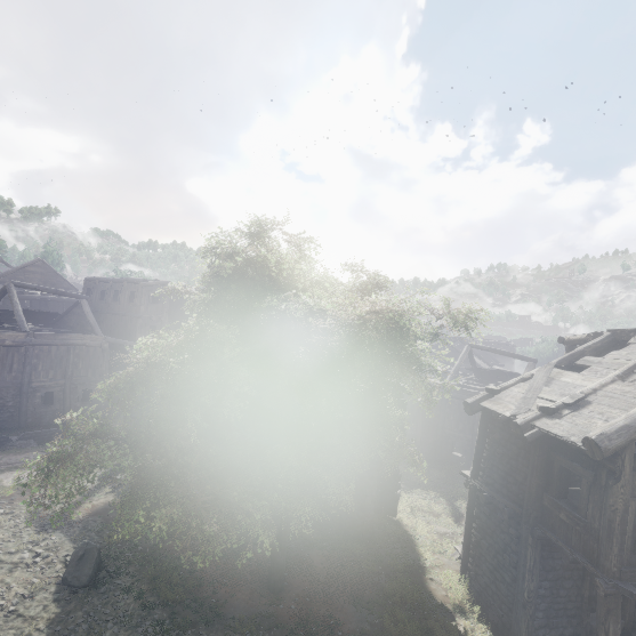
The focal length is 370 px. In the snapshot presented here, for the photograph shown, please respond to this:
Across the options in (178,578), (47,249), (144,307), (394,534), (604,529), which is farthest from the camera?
(47,249)

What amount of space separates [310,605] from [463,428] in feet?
60.8

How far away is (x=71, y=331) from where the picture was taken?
1048 inches

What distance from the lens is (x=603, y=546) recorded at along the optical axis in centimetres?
900

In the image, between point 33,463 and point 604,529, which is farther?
point 604,529

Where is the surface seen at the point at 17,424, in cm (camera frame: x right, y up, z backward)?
(-1840, -643, -2236)

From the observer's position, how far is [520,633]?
10.9 m

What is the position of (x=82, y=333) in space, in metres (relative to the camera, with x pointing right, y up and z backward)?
(-17.73, -1.13, -27.25)

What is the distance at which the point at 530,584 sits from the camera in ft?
35.6

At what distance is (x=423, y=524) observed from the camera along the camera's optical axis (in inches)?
720

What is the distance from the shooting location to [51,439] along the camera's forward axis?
21115mm

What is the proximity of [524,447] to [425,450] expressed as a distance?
17.7m

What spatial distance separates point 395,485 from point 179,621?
1118cm

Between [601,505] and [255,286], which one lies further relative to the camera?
[601,505]

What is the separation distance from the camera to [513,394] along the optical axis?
12847 mm

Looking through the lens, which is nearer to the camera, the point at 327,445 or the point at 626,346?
the point at 327,445

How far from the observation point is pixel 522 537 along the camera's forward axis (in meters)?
11.1

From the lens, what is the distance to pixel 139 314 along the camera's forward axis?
95.5 feet

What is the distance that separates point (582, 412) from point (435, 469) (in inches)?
657

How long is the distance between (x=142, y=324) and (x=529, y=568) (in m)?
28.2

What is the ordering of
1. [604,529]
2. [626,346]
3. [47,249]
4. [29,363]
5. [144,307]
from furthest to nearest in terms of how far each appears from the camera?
1. [47,249]
2. [144,307]
3. [29,363]
4. [626,346]
5. [604,529]

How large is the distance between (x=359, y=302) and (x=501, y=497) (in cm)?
898

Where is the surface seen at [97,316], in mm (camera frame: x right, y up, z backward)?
(-19627, 185, -32142)
